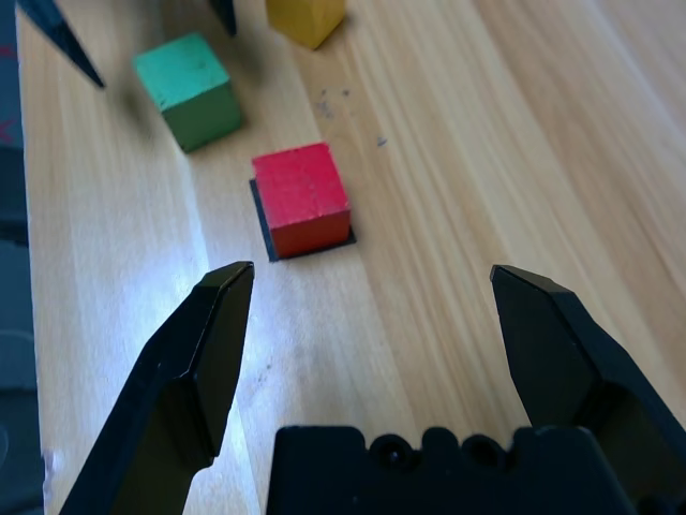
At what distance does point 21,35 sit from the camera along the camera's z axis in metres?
0.28

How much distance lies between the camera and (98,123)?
260 mm

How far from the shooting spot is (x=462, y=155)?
263 millimetres

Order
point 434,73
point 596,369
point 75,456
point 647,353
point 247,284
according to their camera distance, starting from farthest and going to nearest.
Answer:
1. point 434,73
2. point 647,353
3. point 75,456
4. point 247,284
5. point 596,369

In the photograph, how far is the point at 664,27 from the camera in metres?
0.31

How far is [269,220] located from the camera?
200 millimetres

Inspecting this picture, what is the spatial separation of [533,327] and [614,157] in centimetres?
22.1

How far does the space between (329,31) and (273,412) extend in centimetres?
24.3

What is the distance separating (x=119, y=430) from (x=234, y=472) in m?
0.15

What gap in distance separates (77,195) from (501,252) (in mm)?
244

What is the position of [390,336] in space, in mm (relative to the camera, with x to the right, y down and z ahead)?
(28, 42, 220)

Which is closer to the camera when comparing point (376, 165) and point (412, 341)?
point (412, 341)

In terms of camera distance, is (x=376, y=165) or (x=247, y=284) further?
(x=376, y=165)

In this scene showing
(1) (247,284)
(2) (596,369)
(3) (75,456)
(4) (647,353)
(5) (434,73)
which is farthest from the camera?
(5) (434,73)

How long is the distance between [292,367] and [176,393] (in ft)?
0.45

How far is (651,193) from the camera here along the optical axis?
25.8 centimetres

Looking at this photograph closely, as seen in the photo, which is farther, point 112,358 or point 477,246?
point 477,246

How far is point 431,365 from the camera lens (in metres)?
0.22

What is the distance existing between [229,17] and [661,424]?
0.26 metres

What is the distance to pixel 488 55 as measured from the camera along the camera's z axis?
29.3 cm

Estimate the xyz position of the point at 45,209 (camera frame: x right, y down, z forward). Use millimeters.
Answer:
(-164, -25, 237)

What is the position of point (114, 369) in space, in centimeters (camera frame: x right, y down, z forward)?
(-11.0, 5.7, 20.8)

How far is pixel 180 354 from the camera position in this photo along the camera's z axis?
0.08m
